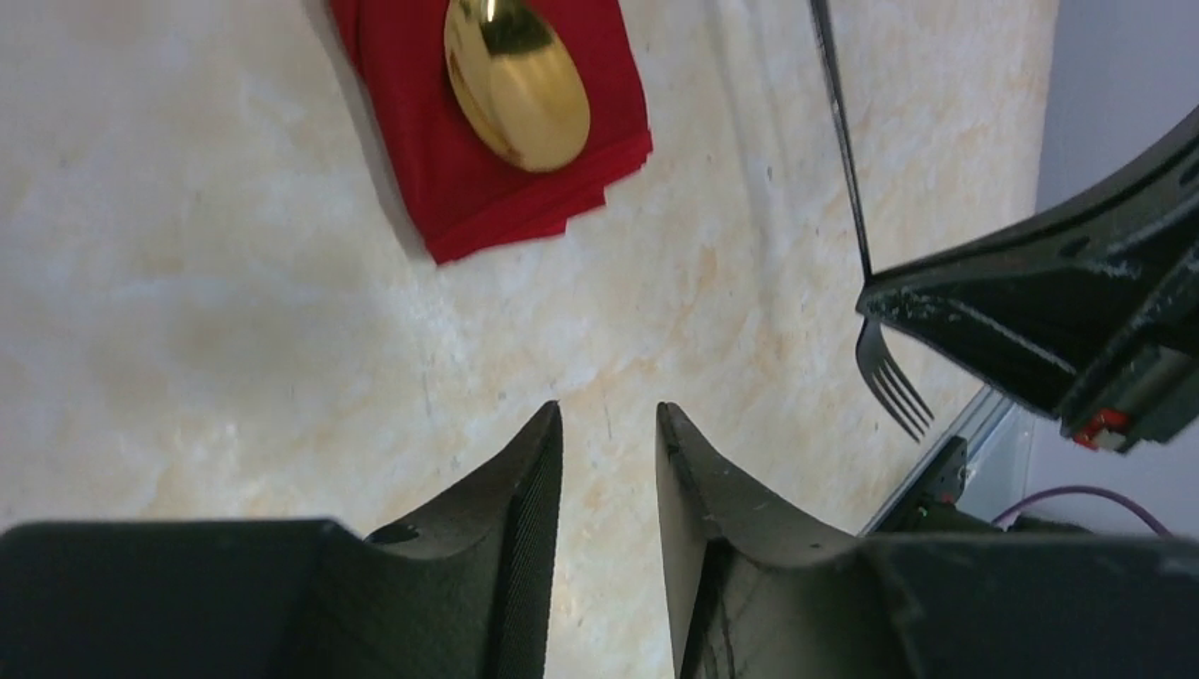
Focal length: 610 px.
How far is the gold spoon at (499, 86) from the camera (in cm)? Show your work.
True size ≈ 3.4 cm
Opposite edges: (462, 105), (568, 52)
Apparent size = sqrt((568 - 462)^2 + (105 - 52)^2) = 119 px
Distance = focal length * true size / apparent size = 610 * 3.4 / 119 = 17.4 cm
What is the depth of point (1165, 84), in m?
0.497
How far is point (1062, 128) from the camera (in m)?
0.534
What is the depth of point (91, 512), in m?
0.148
